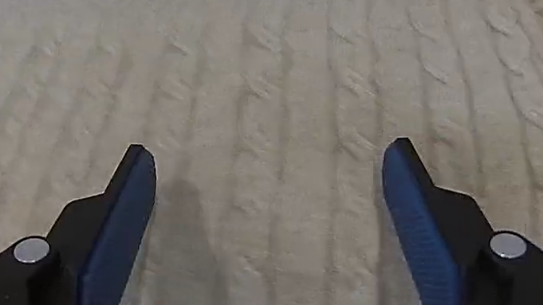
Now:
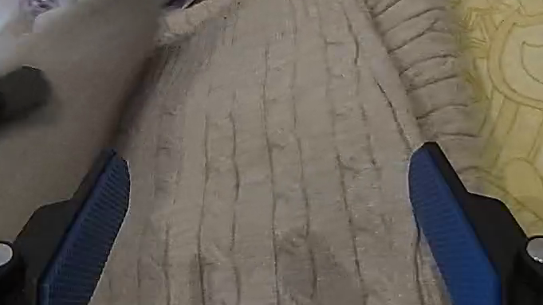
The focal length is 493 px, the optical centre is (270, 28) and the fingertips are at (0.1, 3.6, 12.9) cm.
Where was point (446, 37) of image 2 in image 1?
out of view
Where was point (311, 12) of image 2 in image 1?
out of view
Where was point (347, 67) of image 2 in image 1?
[523, 65]
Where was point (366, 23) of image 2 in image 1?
[534, 22]
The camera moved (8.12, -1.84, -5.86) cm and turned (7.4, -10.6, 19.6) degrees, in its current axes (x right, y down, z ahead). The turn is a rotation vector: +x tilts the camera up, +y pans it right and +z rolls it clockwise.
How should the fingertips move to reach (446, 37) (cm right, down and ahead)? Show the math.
Match in image 1: out of view, so can't triangulate
Depth: about 17.9 cm
Right of the camera: about 6.7 cm
Down from the camera: about 0.3 cm
From the fingertips = (right, down, depth) - fingertips = (6.7, 0.3, 17.9) - (0.1, 3.6, 12.9) = (6.6, -3.3, 5.0) cm
Would closing now pinch that exact spot? no
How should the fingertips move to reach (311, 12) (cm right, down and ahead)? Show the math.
Match in image 1: out of view, so can't triangulate
Depth: about 21.0 cm
Right of the camera = (x - centre x) * depth / focal length = (311 - 270) * 21.0 / 493 = 1.7 cm
Down from the camera = (y - centre y) * depth / focal length = (12 - 28) * 21.0 / 493 = -0.7 cm
From the fingertips = (right, down, depth) - fingertips = (1.7, -0.7, 21.0) - (0.1, 3.6, 12.9) = (1.6, -4.3, 8.1) cm
Would closing now pinch that exact spot? no
